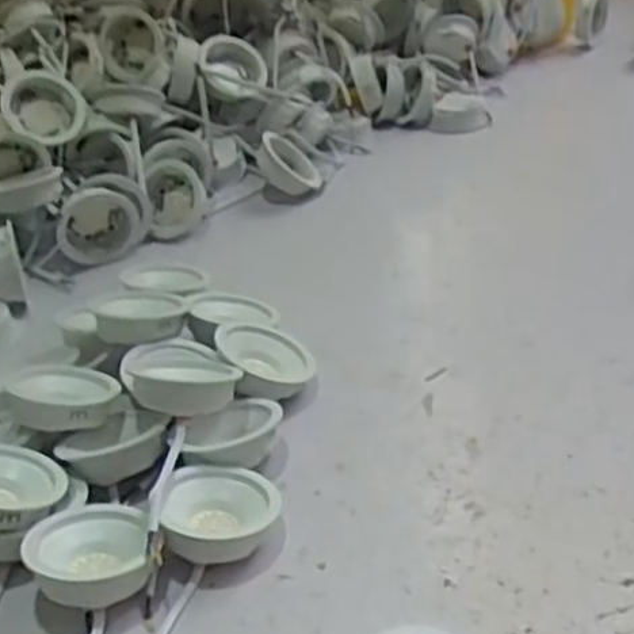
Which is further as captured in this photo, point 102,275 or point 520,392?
point 102,275

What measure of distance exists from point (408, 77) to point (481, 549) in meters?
0.656

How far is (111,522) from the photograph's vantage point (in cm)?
51.7

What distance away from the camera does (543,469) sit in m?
0.544

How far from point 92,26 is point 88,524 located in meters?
0.659

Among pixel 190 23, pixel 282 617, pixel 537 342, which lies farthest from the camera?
pixel 190 23

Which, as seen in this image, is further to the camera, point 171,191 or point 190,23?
point 190,23

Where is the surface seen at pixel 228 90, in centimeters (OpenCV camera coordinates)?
(-9.0, -23.2, 96.2)

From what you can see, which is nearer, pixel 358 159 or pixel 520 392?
pixel 520 392

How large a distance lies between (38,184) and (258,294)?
23.4 cm

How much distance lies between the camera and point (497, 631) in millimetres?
449

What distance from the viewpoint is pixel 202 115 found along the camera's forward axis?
93.5 cm

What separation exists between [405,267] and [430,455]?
23.5 centimetres

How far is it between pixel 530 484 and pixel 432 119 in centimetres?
57.7

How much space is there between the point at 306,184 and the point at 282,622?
1.708ft

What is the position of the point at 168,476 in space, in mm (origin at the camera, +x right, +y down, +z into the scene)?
(-84, 91, 526)

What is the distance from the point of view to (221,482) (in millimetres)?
541

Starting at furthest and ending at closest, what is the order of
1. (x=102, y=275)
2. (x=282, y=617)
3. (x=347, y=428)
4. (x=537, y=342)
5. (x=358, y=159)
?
(x=358, y=159)
(x=102, y=275)
(x=537, y=342)
(x=347, y=428)
(x=282, y=617)

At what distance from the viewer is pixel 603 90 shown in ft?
3.535

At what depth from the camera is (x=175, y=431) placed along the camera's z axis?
0.568m

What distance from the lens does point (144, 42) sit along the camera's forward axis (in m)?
0.982

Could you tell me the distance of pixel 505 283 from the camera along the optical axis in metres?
0.736

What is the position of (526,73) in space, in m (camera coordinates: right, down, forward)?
(0.254, -0.295, 1.122)
